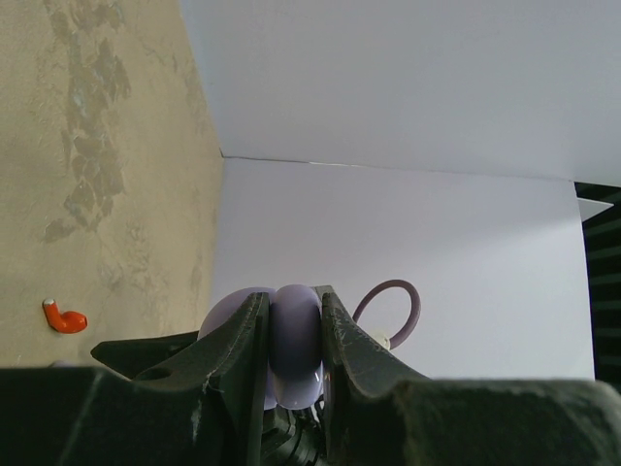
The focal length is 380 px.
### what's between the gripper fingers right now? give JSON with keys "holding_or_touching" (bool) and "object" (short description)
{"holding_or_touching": true, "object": "smooth, rounded lavender object"}

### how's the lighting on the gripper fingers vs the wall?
fingers dark, wall brighter

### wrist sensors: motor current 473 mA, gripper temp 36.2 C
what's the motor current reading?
The motor current is 473 mA.

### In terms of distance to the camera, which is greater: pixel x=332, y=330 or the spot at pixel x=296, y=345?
the spot at pixel x=296, y=345

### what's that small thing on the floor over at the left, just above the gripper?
It's a small, shiny red-orange object with a bent shape and a narrow end pointing up.

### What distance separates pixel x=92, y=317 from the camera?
11.3 inches

